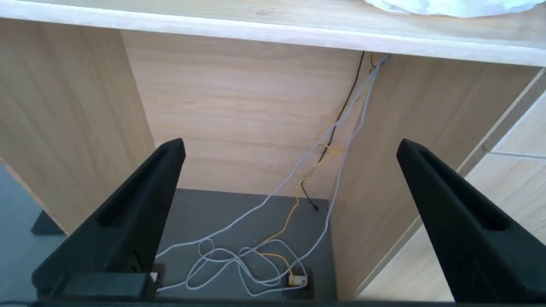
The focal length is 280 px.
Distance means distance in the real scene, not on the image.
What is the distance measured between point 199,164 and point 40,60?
0.674 meters

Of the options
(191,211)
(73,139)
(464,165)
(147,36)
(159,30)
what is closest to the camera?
(159,30)

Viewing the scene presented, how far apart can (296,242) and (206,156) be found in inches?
19.74

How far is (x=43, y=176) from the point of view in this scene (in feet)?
1.921

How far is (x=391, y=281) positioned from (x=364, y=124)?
0.456 meters

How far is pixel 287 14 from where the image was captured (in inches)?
12.18

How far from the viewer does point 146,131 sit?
40.25 inches

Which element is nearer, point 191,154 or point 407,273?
point 407,273

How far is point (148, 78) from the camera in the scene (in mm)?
908

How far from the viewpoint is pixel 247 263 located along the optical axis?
3.630 feet

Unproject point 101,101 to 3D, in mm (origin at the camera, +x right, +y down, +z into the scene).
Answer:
(-452, -158, 756)

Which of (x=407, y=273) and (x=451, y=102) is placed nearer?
(x=451, y=102)

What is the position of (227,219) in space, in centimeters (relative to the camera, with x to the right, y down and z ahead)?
(-19.3, 24.9, 121.3)

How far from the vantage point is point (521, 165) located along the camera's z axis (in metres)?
0.410

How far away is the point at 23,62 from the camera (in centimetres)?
52.6

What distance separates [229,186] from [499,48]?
109.6 cm

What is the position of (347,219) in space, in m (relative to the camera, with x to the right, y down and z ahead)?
(0.259, 0.206, 1.000)

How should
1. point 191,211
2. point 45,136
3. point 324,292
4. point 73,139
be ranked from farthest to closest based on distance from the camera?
1. point 191,211
2. point 324,292
3. point 73,139
4. point 45,136

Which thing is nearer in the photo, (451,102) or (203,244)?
(451,102)

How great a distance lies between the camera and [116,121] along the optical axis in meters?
0.834

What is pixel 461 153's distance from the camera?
0.466 m

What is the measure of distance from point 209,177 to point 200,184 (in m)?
0.068

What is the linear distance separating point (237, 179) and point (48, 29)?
2.638ft
